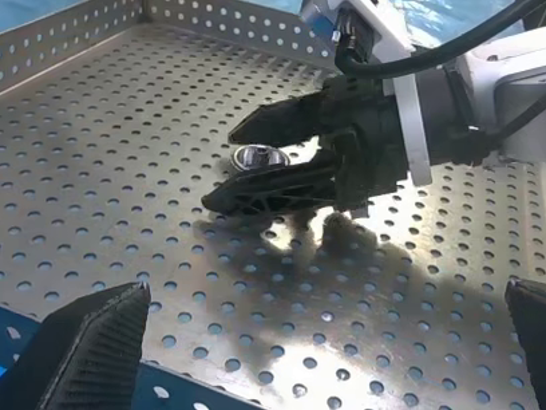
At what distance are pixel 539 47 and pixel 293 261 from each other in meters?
0.158

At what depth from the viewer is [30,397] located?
0.063 metres

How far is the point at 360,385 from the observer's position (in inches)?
8.39

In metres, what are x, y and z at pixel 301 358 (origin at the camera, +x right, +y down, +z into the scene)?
(0.012, 0.066, 0.222)

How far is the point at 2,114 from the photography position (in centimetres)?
36.5

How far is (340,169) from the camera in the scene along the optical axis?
0.914 ft

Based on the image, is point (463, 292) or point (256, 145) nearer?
point (463, 292)

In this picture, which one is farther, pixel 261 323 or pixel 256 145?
pixel 256 145

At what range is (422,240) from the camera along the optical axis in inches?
11.93

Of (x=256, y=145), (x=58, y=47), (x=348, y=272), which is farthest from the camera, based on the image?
(x=58, y=47)

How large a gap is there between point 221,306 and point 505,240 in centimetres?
18.0

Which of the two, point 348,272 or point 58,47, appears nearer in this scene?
point 348,272

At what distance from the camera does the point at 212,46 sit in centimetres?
51.9

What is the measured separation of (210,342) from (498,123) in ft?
0.574

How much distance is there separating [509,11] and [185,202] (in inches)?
7.31

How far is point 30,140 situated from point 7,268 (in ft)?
0.413

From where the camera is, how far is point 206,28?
54.1 cm

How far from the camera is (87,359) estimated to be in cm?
7.4

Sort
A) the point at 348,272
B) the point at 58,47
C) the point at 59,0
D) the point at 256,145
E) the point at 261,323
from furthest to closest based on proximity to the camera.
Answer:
the point at 59,0, the point at 58,47, the point at 256,145, the point at 348,272, the point at 261,323

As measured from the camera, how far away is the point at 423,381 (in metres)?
0.218

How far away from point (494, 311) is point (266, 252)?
120mm

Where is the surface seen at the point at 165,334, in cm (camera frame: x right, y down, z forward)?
(-4.6, 5.6, 22.2)

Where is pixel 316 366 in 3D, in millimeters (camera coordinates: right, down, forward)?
(19, 69, 219)
